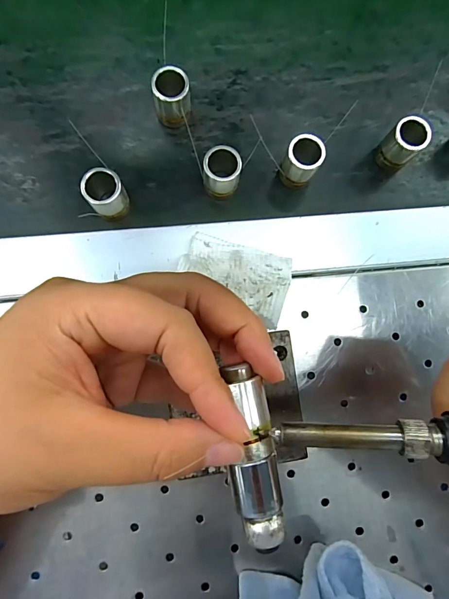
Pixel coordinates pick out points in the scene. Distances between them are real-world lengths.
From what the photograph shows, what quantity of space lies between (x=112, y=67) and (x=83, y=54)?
22 millimetres

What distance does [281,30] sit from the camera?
0.266m

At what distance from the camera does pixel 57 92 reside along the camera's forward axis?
25.3 centimetres

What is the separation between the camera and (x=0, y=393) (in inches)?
4.60

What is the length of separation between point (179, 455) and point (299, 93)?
0.254 metres

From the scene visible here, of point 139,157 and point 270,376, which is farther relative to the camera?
point 139,157

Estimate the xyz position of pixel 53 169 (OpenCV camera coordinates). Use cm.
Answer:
(-11.7, -8.9, 25.0)

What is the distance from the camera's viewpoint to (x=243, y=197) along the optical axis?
0.254 metres

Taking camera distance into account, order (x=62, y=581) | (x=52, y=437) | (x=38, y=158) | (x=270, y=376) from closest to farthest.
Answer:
(x=52, y=437) < (x=270, y=376) < (x=62, y=581) < (x=38, y=158)

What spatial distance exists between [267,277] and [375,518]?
16.9cm

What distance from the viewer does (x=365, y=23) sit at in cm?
27.1

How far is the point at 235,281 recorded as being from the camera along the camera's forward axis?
0.233 m

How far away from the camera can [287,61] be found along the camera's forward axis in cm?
26.5

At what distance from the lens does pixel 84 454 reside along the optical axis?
4.51 inches

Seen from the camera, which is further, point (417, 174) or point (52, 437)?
point (417, 174)

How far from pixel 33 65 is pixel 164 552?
332 mm

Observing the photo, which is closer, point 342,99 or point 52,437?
point 52,437

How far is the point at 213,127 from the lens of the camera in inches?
10.10

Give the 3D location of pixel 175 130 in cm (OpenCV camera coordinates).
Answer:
(-3.4, -11.7, 25.5)

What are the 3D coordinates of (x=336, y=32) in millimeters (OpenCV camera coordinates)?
(82, -196, 269)

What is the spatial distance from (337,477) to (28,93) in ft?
1.098

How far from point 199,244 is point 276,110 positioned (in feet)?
0.380

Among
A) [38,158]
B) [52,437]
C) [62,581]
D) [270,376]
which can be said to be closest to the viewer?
[52,437]
